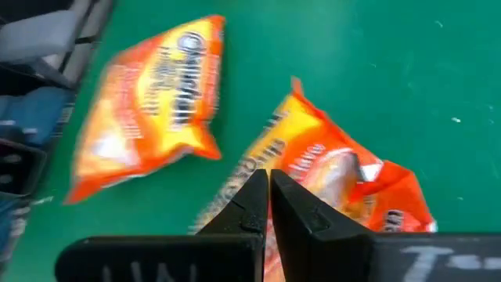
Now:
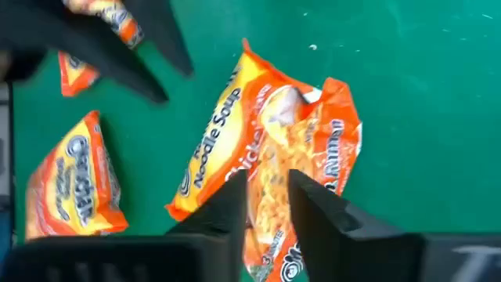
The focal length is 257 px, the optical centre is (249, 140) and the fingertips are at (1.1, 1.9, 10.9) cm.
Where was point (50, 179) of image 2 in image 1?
[149, 64]
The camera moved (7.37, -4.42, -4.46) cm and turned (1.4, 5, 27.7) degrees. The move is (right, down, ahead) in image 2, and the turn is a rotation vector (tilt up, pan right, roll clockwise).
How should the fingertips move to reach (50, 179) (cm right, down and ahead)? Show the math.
In image 1: (149, 64)
Lens distortion: small
Without the rotation = (149, 64) rotated by (-1.4, -5, -27.7) degrees = (100, 130)
Parallax in x = 100 − 50 = 50 px
Pixels from centre = 100 − 249 = -149 px
Depth = (focal length × move right − pixels from centre × move ahead) / parallax = (257 × 7.37 − (-149) × (-4.46)) / 50 = (1894.09 − 664.54) / 50 = 1229.55 / 50 = 24.6 cm
Right of the camera ≈ -19.4 cm
Down from the camera ≈ 3.8 cm
From the fingertips = (right, down, depth) − fingertips = (-19.4, 3.8, 24.6) − (1.1, 1.9, 10.9) = (-20.5, 1.9, 13.7) cm
Is that point where the fingertips would close? no
